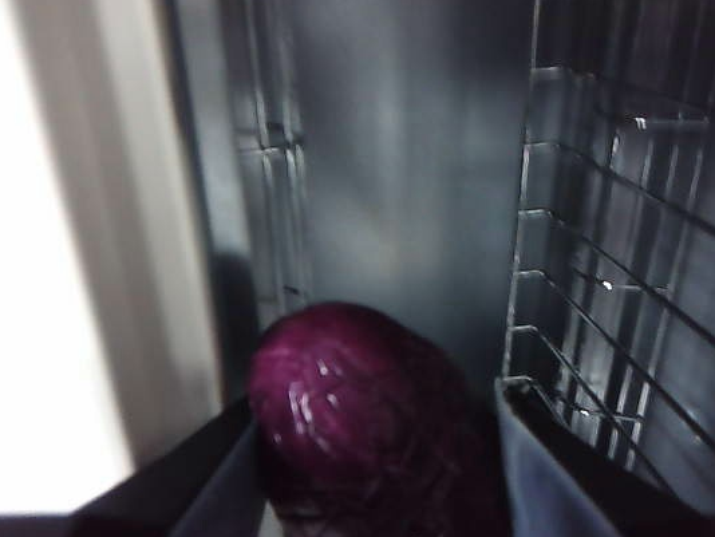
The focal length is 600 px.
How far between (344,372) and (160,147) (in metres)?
0.07

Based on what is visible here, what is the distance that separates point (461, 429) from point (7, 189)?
85 millimetres

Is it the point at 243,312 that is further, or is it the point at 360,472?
the point at 243,312

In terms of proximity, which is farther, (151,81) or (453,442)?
(151,81)

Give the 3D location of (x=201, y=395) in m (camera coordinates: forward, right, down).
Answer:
(0.142, -0.036, 0.030)

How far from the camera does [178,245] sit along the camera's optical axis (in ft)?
0.45

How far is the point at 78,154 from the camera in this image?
104mm

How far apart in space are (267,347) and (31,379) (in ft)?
0.14

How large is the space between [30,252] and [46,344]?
1.7 centimetres

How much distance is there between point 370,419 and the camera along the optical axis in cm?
9.9

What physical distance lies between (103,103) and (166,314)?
4.3 cm

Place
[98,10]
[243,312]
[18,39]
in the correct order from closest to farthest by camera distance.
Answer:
[18,39] < [98,10] < [243,312]

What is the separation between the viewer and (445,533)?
10.4cm

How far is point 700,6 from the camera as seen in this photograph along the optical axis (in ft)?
0.68

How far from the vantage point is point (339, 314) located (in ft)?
0.36

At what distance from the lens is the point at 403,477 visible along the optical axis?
0.10 m

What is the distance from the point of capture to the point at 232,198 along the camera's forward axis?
16.8 centimetres

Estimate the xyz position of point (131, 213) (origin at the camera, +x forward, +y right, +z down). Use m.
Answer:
(0.119, -0.043, -0.010)

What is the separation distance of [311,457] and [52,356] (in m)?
0.05

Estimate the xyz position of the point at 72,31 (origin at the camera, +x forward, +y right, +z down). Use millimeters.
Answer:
(105, -47, -40)

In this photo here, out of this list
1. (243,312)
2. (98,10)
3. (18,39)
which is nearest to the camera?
(18,39)

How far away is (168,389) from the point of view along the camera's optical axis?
129 millimetres
